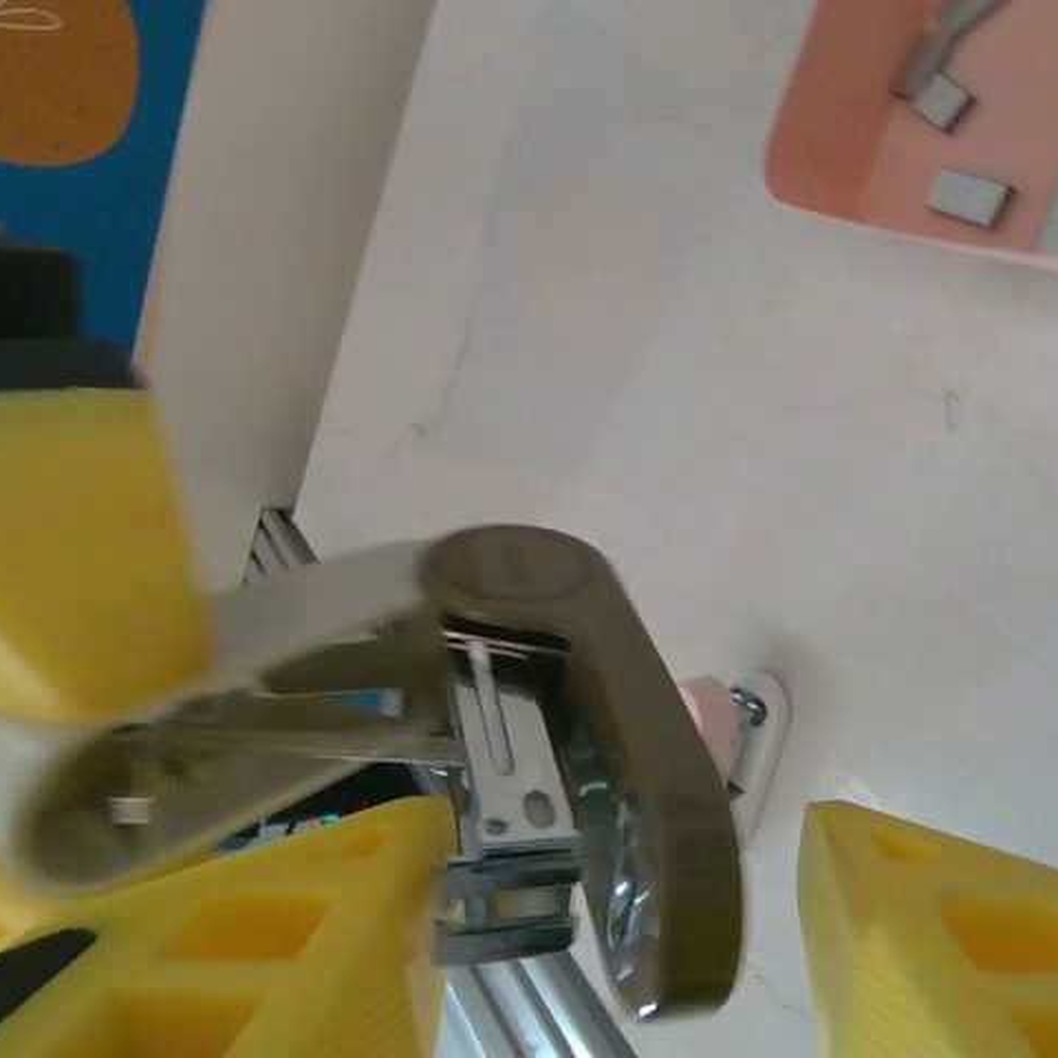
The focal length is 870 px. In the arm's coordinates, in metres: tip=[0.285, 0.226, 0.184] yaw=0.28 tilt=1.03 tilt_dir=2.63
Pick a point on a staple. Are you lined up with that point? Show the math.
Staple: pixel (968, 197)
Going straight down, the gripper lands at: (631, 838)
Gap right in the image ≈ -0.040 m, ignoring height (the point only appears right of the landing spot because of the viewpoint)
Gap up in the image ≈ 0.164 m
Image right, in the arm's axes = (cos(yaw), sin(yaw)) = (cos(0.28), sin(0.28)) = (0.961, 0.276)
Image up, in the arm's axes = (-sin(yaw), cos(yaw)) = (-0.276, 0.961)
Move = gap right × image right + gap up × image up = -0.040 × (0.961, 0.276) + 0.164 × (-0.276, 0.961) = (-0.084, 0.147) m
New position = tip + move = (0.285, 0.226) + (-0.084, 0.147) = (0.201, 0.373) m
Distance to move = √((-0.084)² + 0.147²) = 0.169 m
Lined up (within 0.02 m)? 0.169 ≥ 0.02, so no
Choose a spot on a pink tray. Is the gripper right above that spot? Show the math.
Pink tray: pixel (851, 155)
Going straight down, the gripper lands at: (631, 838)
Gap right in the image ≈ -0.076 m, ignoring height (the point only appears right of the landing spot because of the viewpoint)
Gap up in the image ≈ 0.194 m
Image right, in the arm's axes = (cos(yaw), sin(yaw)) = (cos(0.28), sin(0.28)) = (0.961, 0.276)
Image up, in the arm's axes = (-sin(yaw), cos(yaw)) = (-0.276, 0.961)
Move = gap right × image right + gap up × image up = -0.076 × (0.961, 0.276) + 0.194 × (-0.276, 0.961) = (-0.127, 0.165) m
New position = tip + move = (0.285, 0.226) + (-0.127, 0.165) = (0.158, 0.391) m
Distance to move = √((-0.127)² + 0.165²) = 0.208 m
Lined up (within 0.02 m)? 0.208 ≥ 0.02, so no
